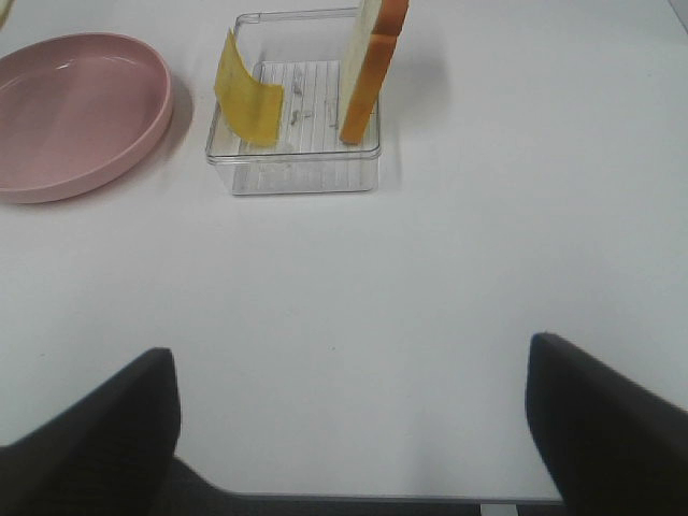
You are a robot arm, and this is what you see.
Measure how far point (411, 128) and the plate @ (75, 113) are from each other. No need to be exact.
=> I'd say 316 mm.
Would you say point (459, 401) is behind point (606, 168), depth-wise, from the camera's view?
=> no
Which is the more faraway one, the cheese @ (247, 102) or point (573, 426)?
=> The cheese @ (247, 102), by depth.
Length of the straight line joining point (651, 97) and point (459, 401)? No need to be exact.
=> About 334 mm, straight-line.
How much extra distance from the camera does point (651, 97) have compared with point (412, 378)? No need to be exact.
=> Estimated 133 mm.
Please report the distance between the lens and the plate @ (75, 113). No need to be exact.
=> 513 mm or so.
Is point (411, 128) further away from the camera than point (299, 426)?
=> yes
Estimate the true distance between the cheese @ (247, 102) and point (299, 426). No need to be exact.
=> About 285 mm apart.
